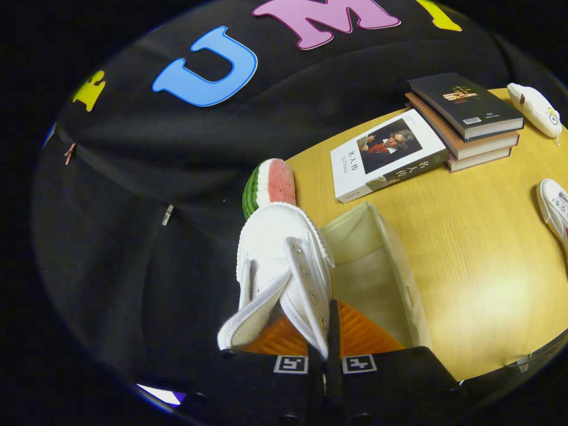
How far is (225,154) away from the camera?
760 millimetres

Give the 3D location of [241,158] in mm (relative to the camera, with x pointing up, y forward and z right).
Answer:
(253, 785, -179)

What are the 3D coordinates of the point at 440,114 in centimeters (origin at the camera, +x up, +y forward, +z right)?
(25.6, 28.1, 31.6)

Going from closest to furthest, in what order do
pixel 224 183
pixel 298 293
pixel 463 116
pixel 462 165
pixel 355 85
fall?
pixel 298 293 < pixel 463 116 < pixel 462 165 < pixel 355 85 < pixel 224 183

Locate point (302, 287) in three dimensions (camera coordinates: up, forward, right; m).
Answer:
(-0.050, 0.111, 0.010)

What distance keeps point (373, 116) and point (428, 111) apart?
0.31m

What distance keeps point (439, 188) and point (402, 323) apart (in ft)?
1.03

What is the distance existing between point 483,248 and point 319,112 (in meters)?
0.65

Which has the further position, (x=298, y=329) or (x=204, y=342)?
(x=204, y=342)

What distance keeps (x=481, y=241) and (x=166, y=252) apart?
112.6cm

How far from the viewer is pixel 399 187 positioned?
380 mm

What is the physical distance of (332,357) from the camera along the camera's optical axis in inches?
2.58

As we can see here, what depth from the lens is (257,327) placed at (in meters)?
0.10

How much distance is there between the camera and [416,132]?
32.3 cm

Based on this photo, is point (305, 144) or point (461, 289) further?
point (305, 144)

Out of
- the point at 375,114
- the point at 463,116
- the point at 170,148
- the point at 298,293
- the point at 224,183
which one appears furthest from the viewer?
the point at 224,183

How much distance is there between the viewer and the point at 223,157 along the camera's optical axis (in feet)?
2.54

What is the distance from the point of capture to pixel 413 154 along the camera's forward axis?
12.43 inches

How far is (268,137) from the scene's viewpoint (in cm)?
70.2

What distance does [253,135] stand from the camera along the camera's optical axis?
691 millimetres

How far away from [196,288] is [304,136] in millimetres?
913

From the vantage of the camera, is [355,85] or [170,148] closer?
[355,85]

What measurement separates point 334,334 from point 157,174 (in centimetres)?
96.7
